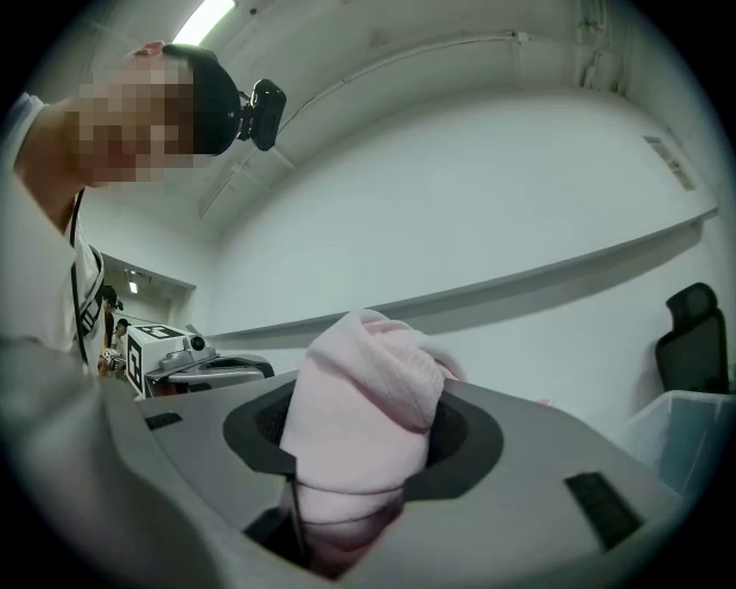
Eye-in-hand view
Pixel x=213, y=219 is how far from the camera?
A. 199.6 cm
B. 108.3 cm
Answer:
A. 199.6 cm
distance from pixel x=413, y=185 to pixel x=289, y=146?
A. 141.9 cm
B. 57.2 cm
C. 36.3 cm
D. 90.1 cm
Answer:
A. 141.9 cm
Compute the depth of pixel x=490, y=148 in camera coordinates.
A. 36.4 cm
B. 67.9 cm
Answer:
B. 67.9 cm
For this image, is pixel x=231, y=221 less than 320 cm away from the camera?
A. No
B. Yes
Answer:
B. Yes
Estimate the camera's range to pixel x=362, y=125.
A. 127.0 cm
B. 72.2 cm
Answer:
A. 127.0 cm
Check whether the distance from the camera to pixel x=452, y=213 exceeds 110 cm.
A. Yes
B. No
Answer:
B. No
